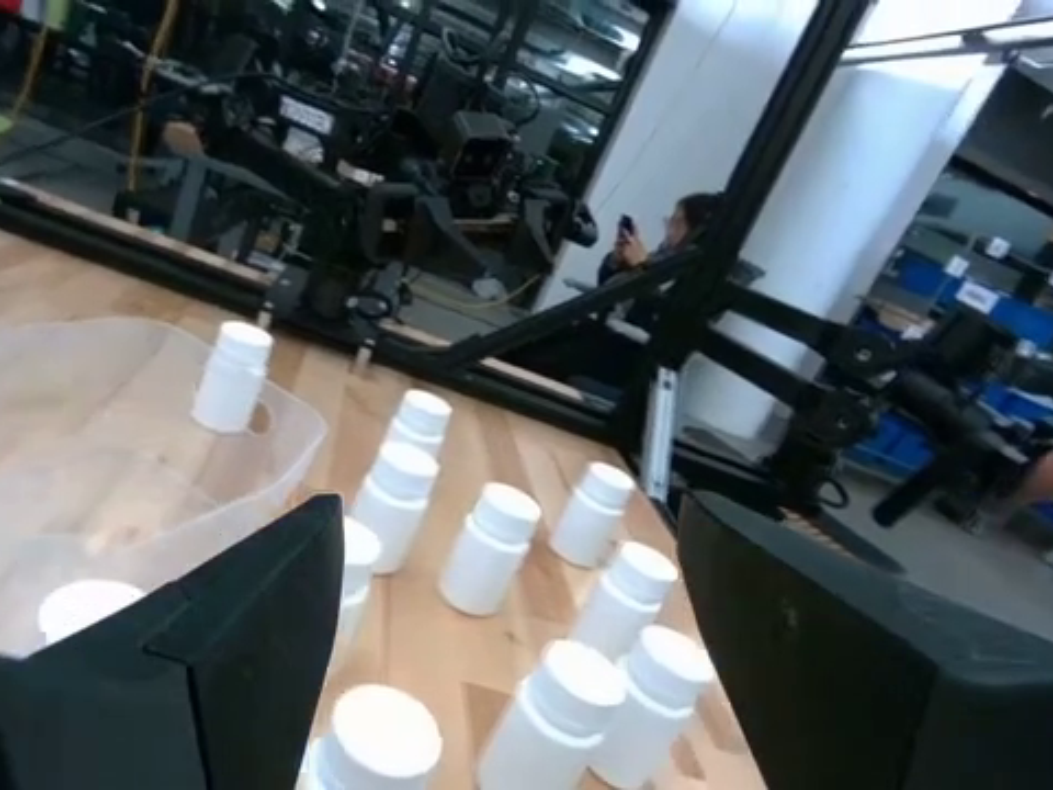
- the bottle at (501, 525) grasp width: 0.04 m.
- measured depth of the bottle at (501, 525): 0.40 m.
